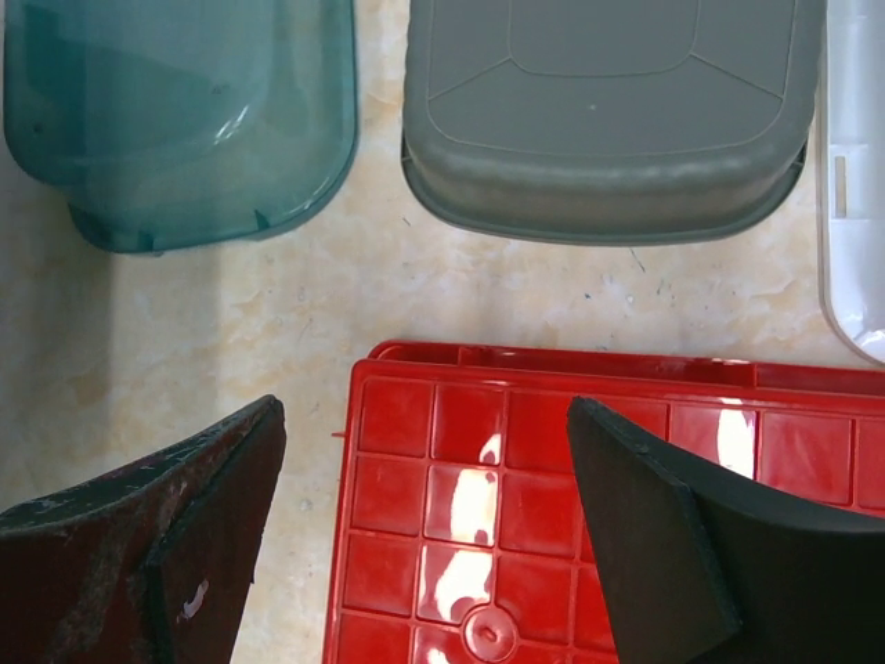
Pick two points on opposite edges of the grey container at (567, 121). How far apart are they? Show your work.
Physical size: about 21.7 cm
Opposite edges: (404, 121), (809, 121)
Size in the image = 809 - 404 = 405 px
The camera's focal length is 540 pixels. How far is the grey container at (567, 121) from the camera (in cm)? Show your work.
Distance = focal length * physical size / size in the image = 540 * 21.7 / 405 = 28.9 cm
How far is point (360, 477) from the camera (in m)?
0.281
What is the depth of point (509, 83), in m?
0.306
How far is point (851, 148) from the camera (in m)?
0.321
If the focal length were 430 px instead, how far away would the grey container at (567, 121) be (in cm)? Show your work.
Distance = focal length * physical size / size in the image = 430 * 21.7 / 405 = 23.0 cm
